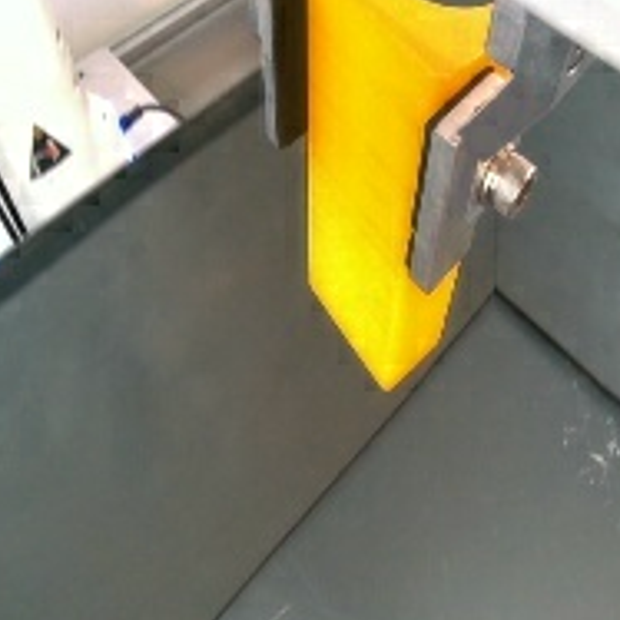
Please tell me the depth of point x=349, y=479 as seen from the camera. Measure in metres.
0.408 m
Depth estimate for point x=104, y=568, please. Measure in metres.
0.331 m
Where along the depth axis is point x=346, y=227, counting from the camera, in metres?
0.159 m
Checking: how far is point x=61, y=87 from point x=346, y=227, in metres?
0.370 m
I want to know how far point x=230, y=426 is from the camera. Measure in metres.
0.363 m
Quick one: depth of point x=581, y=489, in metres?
0.385 m
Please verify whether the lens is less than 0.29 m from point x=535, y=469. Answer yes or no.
No
